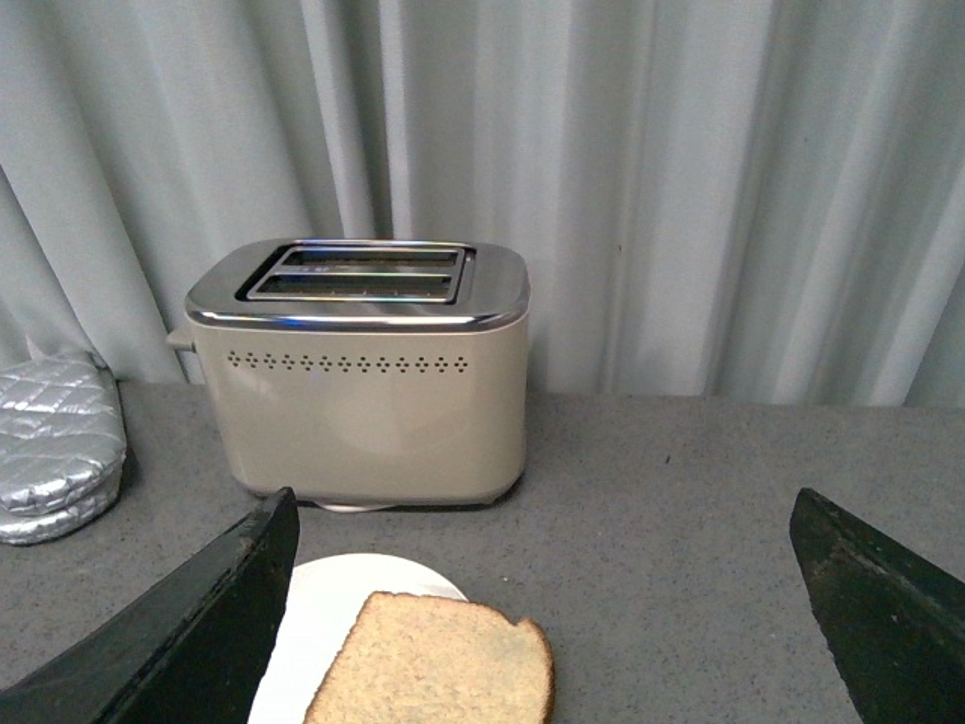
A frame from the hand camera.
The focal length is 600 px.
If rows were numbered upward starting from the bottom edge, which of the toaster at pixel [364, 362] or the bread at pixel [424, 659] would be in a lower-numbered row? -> the bread
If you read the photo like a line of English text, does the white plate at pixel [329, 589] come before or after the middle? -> before
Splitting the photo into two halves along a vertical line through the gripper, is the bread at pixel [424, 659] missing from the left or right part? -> right
